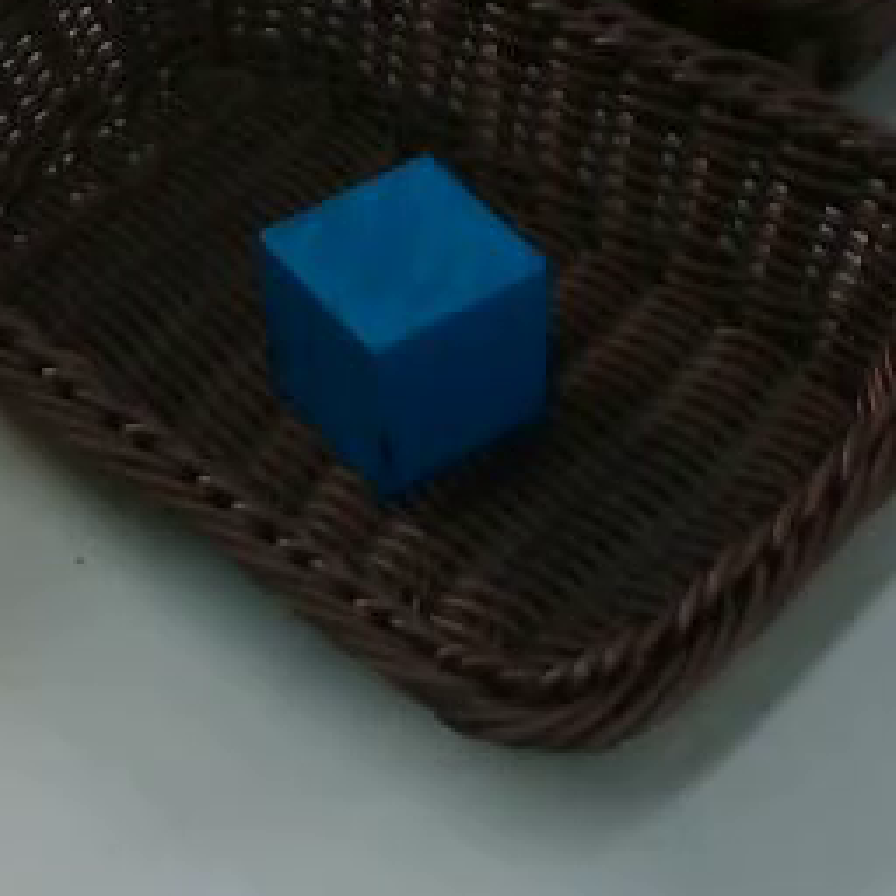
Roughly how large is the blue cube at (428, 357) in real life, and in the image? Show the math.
Real size ≈ 6.9 cm
Endpoints: (340, 194), (478, 449)
Apparent size = √((478 − 340)² + (449 − 194)²) = 290 px
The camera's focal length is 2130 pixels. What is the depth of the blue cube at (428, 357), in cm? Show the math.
Depth = focal length × real size ÷ apparent size = 2130 × 6.9 ÷ 290 = 50.7 cm
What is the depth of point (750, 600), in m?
0.421
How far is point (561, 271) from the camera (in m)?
0.555
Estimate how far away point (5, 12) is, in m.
0.576
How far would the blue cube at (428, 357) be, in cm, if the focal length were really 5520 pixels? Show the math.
Depth = focal length × real size ÷ apparent size = 5520 × 6.9 ÷ 290 = 131.3 cm
